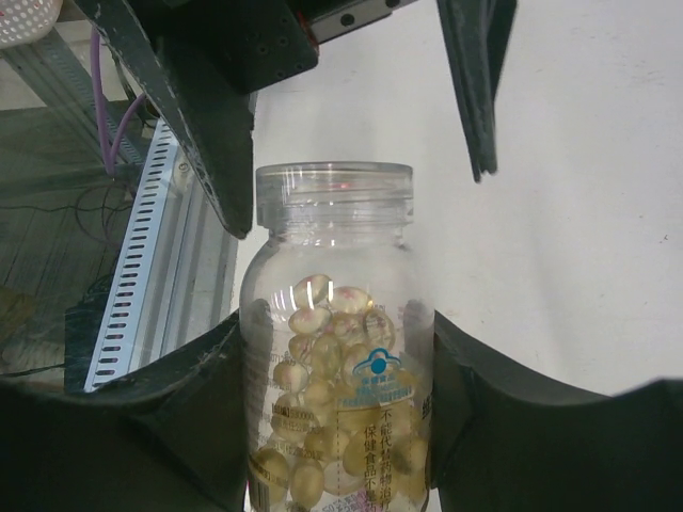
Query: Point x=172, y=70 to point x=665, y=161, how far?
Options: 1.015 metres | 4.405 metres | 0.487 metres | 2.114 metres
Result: 0.487 metres
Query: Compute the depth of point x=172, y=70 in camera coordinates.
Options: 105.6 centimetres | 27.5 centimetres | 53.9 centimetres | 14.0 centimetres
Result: 14.0 centimetres
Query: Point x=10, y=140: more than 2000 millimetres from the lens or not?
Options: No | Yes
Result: No
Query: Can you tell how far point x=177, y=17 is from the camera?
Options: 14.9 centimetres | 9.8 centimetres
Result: 14.9 centimetres
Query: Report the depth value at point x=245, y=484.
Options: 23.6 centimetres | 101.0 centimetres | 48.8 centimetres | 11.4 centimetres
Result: 11.4 centimetres
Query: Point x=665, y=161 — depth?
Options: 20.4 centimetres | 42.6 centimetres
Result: 42.6 centimetres
